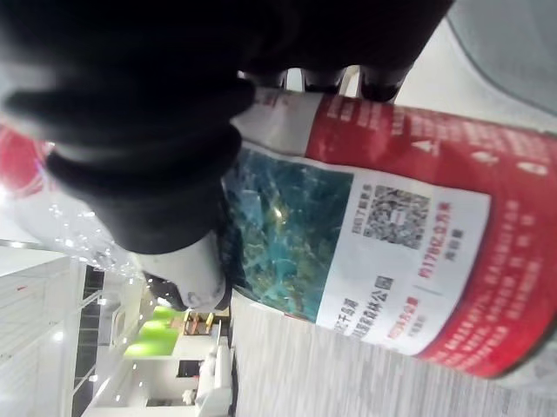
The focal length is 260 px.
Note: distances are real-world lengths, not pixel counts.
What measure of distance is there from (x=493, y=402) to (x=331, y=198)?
901mm

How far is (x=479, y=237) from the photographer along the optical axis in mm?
51

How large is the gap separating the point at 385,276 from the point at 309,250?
0.019m

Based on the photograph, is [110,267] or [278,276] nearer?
[278,276]

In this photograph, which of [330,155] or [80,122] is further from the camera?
[330,155]

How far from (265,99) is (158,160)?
44mm

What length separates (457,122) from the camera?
0.205 feet

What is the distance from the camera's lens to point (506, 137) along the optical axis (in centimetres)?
5.8

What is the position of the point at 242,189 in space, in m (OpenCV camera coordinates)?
(-0.008, -0.008, 0.075)

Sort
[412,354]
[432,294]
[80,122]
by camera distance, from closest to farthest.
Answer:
1. [80,122]
2. [432,294]
3. [412,354]

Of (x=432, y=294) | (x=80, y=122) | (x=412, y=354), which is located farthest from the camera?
(x=412, y=354)

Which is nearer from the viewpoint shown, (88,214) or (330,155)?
(330,155)

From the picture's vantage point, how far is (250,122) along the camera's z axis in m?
0.076

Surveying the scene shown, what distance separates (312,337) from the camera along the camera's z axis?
1798 mm

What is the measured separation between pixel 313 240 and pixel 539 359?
6.4 centimetres

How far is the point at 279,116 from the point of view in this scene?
0.240 feet

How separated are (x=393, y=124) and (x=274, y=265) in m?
0.048

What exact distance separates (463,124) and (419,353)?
0.065 m

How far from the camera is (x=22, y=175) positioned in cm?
8.6

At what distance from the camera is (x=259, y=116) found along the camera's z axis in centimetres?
7.6

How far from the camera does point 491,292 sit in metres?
0.056

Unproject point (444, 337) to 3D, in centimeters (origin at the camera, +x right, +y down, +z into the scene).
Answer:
(4.5, 3.2, 6.9)

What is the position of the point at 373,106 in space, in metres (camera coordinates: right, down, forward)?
(0.026, -0.028, 0.066)
